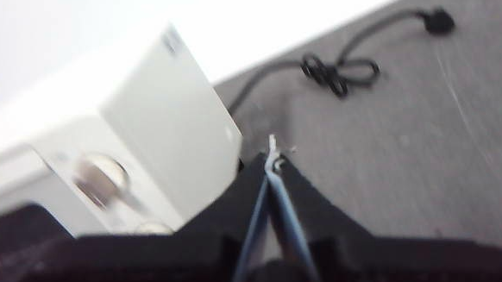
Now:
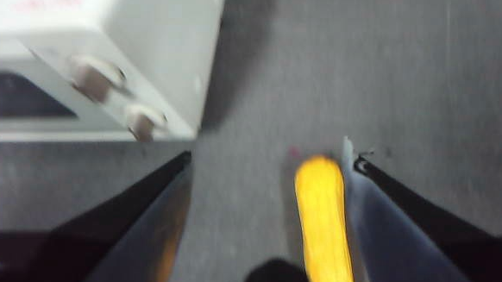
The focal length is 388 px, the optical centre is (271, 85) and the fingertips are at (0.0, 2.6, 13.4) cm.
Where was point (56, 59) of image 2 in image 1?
[65, 167]
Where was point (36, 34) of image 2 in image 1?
[46, 134]
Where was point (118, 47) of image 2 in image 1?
[117, 135]
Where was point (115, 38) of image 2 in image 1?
[112, 121]
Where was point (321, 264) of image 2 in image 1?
out of view
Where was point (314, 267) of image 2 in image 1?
out of view
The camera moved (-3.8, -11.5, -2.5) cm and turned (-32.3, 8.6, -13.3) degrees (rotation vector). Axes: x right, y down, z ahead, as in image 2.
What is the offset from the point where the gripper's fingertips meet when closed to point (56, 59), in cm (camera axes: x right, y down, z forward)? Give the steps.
In image 1: (65, 167)
Lens distortion: small
Corrected for the turn = (65, 167) rotated by (32.3, -8.6, 13.3) degrees = (-28, -131)
Shift in y = -131 - 59 = -190 px
Pixels from centre = -131 - 85 = -216 px
Depth = (focal length * move down - pixels from centre * move ahead) / shift = (388 * (-11.5) - (-216) * (-2.5)) / (-190) = (-4462 - 540) / (-190) = -5002 / (-190) = 26.3 cm
Right of the camera = (x - centre x) * depth / focal length = (56 - 271) * 26.3 / 388 = -14.6 cm
Down from the camera = (y - centre y) * depth / focal length = (59 - 85) * 26.3 / 388 = -1.8 cm
Offset = (right, down, depth) - fingertips = (-14.6, -1.8, 26.3) - (0.0, 2.6, 13.4) = (-14.6, -4.4, 12.9) cm
Between the fingers? no
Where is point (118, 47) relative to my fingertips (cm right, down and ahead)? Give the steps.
In image 1: (117, 135)
Lens distortion: small
Corrected for the turn = (117, 135) rotated by (32.3, -8.6, 13.3) degrees = (38, -156)
Shift in y = -156 - 47 = -203 px
Pixels from centre = -156 - 85 = -241 px
Depth = (focal length * move down - pixels from centre * move ahead) / shift = (388 * (-11.5) - (-241) * (-2.5)) / (-203) = (-4462 - 602.5) / (-203) = -5064.5 / (-203) = 24.9 cm
Right of the camera = (x - centre x) * depth / focal length = (118 - 271) * 24.9 / 388 = -9.8 cm
Down from the camera = (y - centre y) * depth / focal length = (47 - 85) * 24.9 / 388 = -2.4 cm
Offset = (right, down, depth) - fingertips = (-9.8, -2.4, 24.9) - (0.0, 2.6, 13.4) = (-9.8, -5.0, 11.5) cm
Between the fingers? no
